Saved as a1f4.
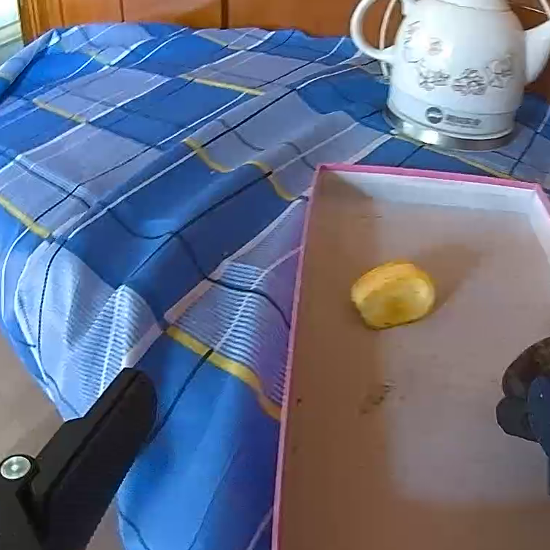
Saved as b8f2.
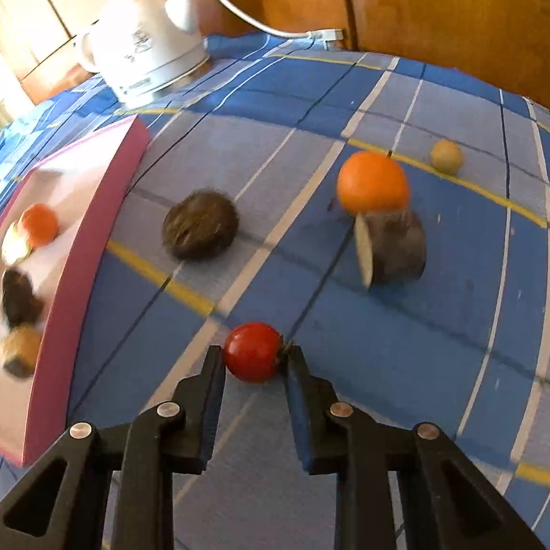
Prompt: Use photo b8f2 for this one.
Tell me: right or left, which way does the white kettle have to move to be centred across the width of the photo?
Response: Right

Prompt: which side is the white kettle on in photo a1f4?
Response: Right

